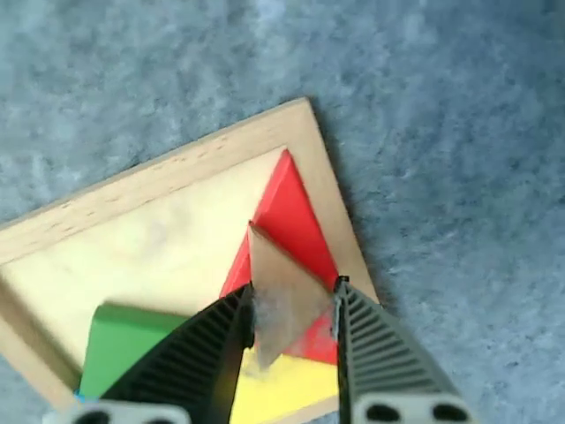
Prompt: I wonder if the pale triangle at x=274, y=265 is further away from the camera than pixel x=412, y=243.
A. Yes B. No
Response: B

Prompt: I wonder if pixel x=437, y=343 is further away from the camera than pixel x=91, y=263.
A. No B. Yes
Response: B

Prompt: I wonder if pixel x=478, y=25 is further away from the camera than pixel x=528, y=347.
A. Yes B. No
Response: B

